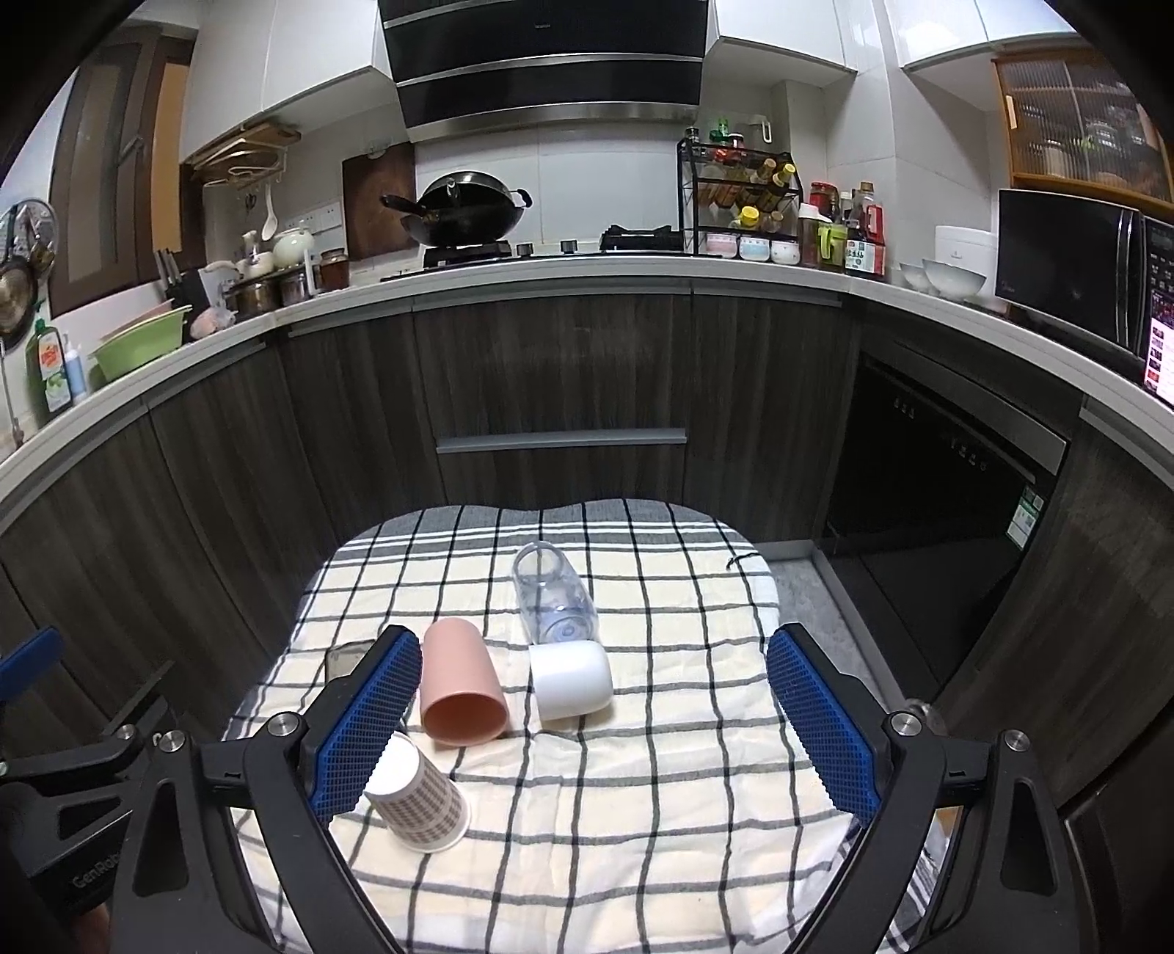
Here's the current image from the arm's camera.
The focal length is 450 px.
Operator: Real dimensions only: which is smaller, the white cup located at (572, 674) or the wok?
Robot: the white cup
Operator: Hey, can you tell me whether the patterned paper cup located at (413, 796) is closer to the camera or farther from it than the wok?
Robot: closer
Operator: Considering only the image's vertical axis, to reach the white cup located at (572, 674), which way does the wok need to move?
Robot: down
